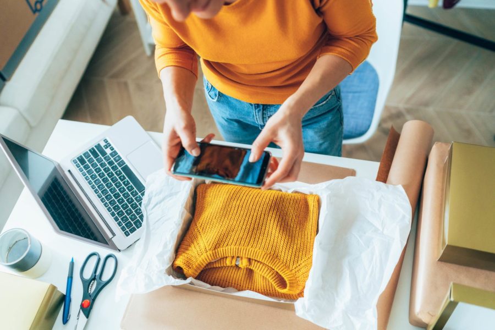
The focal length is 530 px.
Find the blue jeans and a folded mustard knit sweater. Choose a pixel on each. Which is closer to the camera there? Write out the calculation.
Blue jeans: at (258, 115), depth: about 126.1 cm
Folded mustard knit sweater: at (251, 240), depth: about 103.8 cm
Compare the depths: 103.8 < 126.1
Answer: folded mustard knit sweater
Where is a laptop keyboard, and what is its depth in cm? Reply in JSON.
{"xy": [113, 185], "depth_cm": 126.7}
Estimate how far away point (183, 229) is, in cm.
110.7
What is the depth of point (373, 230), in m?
1.067
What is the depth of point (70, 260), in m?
1.190
